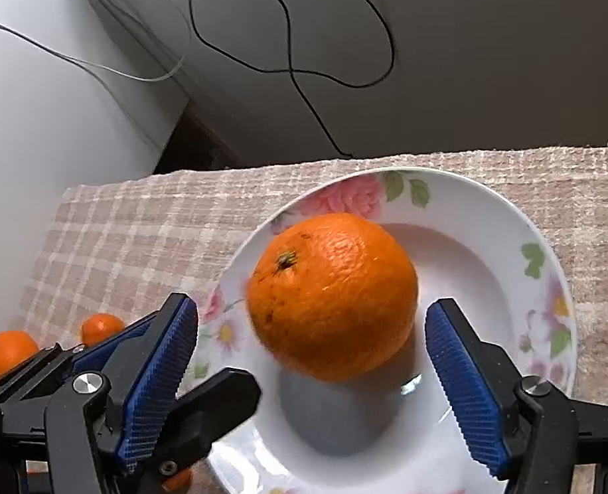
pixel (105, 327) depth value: 275 mm.
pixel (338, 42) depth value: 486 mm.
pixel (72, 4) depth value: 463 mm.
